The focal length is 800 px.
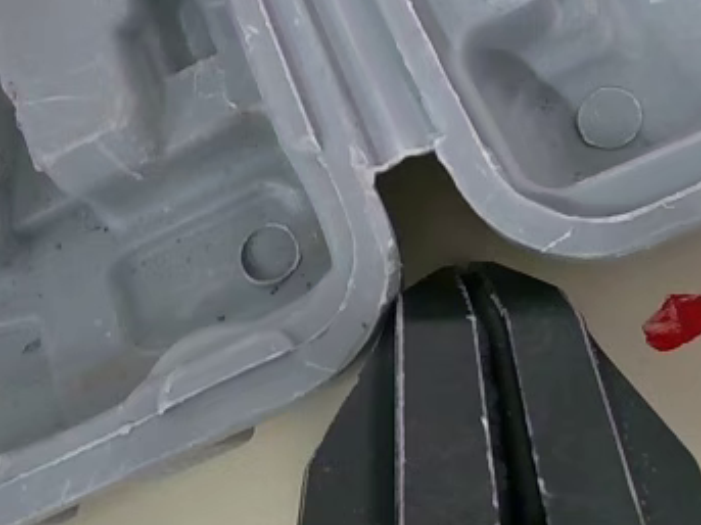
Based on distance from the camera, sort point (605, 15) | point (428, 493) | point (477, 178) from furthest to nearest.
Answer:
point (605, 15) > point (477, 178) > point (428, 493)

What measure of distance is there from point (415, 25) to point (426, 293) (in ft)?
0.119

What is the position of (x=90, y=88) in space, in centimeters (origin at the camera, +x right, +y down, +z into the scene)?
(-3.8, -2.6, 11.9)

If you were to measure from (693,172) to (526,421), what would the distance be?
0.037 metres

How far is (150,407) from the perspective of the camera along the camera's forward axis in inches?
3.67

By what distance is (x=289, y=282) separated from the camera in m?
0.122

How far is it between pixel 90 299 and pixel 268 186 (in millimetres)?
34

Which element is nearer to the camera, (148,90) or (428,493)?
(428,493)

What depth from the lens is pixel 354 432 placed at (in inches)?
2.62

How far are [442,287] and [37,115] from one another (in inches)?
2.85

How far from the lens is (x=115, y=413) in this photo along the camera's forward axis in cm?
9.5

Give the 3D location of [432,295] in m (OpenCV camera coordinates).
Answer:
(0.008, 0.003, 0.080)

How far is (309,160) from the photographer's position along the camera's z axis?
95 mm

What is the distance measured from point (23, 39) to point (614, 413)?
105 mm

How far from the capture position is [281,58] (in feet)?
0.325

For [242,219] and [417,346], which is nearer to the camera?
[417,346]

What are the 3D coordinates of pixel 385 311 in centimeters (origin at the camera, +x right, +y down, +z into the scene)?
(0.4, 0.5, 8.7)

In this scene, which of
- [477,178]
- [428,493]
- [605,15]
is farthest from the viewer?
[605,15]

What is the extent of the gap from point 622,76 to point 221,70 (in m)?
0.058

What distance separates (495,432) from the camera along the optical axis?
66mm

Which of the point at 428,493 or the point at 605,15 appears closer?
the point at 428,493

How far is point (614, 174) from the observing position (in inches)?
3.46

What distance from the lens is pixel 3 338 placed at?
0.136m
